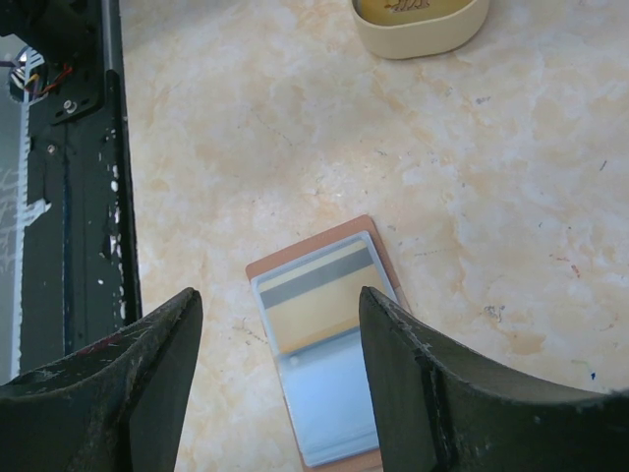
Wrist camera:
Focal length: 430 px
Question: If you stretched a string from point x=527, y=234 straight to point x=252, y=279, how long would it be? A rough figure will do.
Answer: The distance is about 19 centimetres.

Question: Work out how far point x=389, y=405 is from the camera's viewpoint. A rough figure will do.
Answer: It's about 11 centimetres away.

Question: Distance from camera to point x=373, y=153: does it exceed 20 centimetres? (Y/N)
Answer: Y

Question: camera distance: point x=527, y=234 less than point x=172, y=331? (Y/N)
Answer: N

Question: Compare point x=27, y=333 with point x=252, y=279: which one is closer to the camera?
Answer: Point x=252, y=279, I think.

